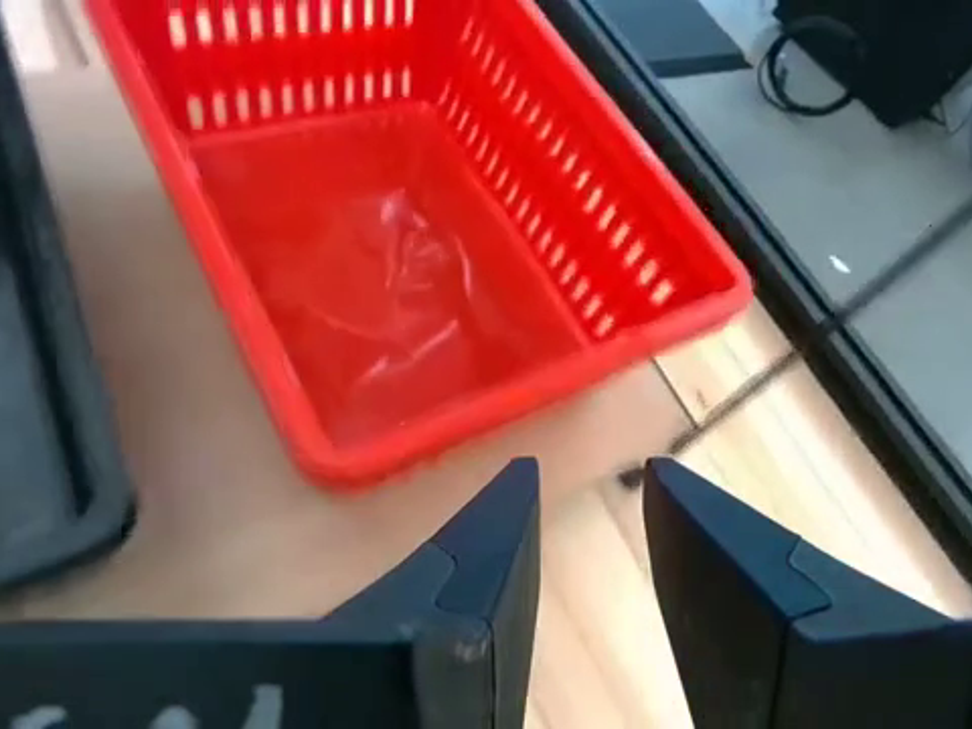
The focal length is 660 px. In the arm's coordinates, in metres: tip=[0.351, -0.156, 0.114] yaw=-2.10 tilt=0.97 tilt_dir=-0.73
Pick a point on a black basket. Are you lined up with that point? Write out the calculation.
Black basket: pixel (13, 499)
Where the gripper would land, going straight down: (491, 603)
Gap right in the image ≈ -0.116 m
Gap up in the image ≈ 0.013 m
Image right, in the arm's axes = (cos(yaw), sin(yaw)) = (cos(-2.10), sin(-2.10)) = (-0.505, -0.863)
Image up, in the arm's axes = (-sin(yaw), cos(yaw)) = (0.863, -0.505)
Move = gap right × image right + gap up × image up = -0.116 × (-0.505, -0.863) + 0.013 × (0.863, -0.505) = (0.070, 0.094) m
Target = tip + move = (0.351, -0.156) + (0.070, 0.094) = (0.421, -0.062) m
Length of the move = √(0.070² + 0.094²) = 0.117 m
Lined up (within 0.02 m)? 0.117 ≥ 0.02, so no
